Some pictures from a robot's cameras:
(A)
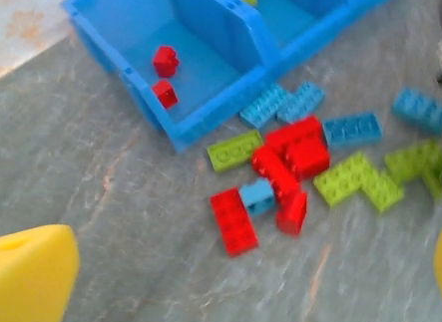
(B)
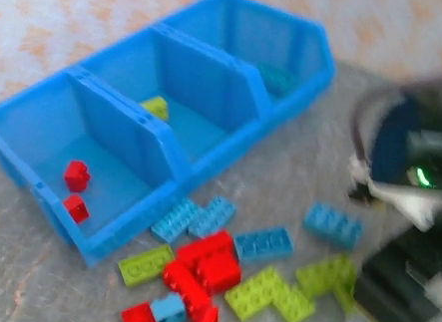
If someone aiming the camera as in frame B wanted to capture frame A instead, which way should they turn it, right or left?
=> left
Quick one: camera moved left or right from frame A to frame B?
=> right
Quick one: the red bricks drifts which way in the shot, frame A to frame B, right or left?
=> left
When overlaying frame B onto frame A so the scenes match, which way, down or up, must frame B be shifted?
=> up
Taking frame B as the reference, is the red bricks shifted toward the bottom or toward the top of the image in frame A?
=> toward the top
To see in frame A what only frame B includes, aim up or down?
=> up
